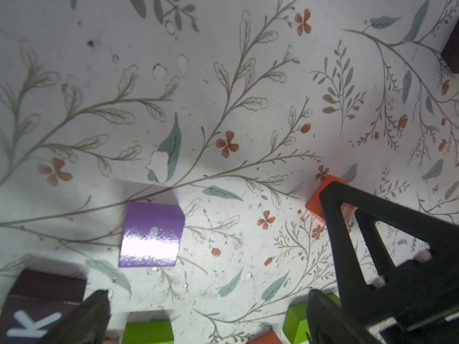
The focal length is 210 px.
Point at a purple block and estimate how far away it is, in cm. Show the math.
Location: (154, 222)
Opposite edges: (123, 233), (181, 240)
Span in the image = √((181 - 123)² + (240 - 233)²) = 58 px
Real span ≈ 2.9 cm
Distance from the camera = focal length · real span / span in the image = 210 · 2.9 / 58 = 10.5 cm
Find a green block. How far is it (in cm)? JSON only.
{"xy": [147, 341], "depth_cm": 12.7}
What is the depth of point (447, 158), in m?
0.220
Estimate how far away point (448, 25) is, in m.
0.159
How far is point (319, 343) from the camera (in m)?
0.084
